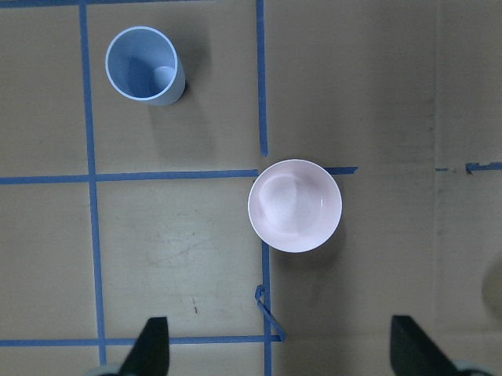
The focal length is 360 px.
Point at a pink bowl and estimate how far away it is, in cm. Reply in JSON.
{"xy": [295, 204], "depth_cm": 50.7}
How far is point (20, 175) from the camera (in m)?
0.510
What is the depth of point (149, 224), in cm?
51.4
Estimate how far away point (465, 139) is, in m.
0.502
